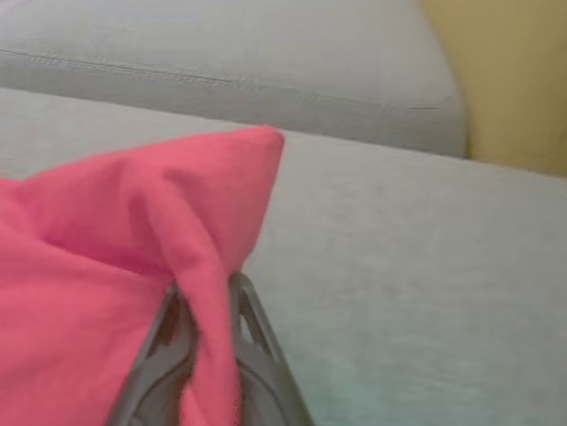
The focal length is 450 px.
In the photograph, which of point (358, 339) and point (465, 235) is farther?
point (465, 235)

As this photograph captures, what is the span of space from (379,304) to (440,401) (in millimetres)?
41

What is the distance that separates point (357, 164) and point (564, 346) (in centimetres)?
13.8

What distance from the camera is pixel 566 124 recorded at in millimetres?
424

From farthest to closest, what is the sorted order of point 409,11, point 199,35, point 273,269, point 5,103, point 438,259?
point 409,11
point 199,35
point 5,103
point 438,259
point 273,269

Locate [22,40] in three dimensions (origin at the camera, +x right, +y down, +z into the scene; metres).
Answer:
(-0.274, -0.183, 0.453)

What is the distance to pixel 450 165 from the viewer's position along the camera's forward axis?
0.303m

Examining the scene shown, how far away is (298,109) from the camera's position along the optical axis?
1.503 ft

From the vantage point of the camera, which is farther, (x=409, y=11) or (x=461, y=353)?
(x=409, y=11)

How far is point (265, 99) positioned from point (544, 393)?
1.170ft

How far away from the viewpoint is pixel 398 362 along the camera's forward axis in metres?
0.156

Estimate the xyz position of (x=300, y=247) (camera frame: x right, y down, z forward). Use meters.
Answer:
(0.007, 0.015, 0.196)

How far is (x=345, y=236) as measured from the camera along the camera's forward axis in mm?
209

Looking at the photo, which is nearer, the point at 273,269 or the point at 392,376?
the point at 392,376

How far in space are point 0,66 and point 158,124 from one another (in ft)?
0.949

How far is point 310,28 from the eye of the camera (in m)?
0.519

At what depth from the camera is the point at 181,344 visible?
0.081 m

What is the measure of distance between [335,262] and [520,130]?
344 millimetres

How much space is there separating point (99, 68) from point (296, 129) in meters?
0.208

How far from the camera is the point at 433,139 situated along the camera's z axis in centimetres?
48.7

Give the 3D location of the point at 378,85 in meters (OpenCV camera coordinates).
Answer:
(0.090, -0.124, 0.476)

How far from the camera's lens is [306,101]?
0.459 m

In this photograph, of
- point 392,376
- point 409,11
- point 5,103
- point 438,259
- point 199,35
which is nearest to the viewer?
point 392,376
